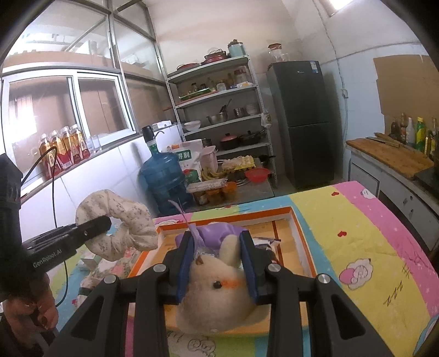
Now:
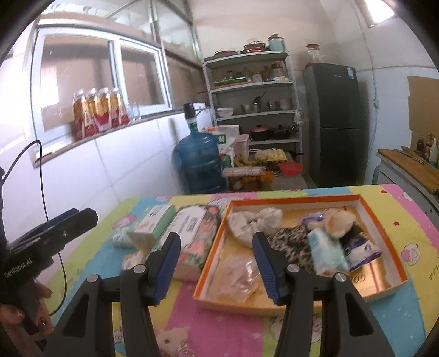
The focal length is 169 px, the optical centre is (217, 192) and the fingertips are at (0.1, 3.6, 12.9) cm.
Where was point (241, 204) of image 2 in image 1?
[172, 228]
